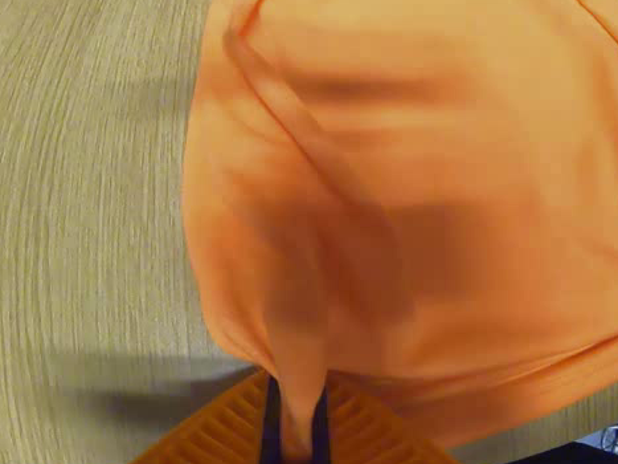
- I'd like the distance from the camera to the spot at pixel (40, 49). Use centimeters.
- 18.7cm
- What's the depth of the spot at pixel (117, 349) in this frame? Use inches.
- 5.6in
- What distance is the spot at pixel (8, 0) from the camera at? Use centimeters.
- 20.5cm
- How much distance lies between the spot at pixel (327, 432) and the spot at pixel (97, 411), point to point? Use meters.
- 0.091m
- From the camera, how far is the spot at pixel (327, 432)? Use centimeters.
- 11.1cm
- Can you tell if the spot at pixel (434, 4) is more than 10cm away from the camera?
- Yep
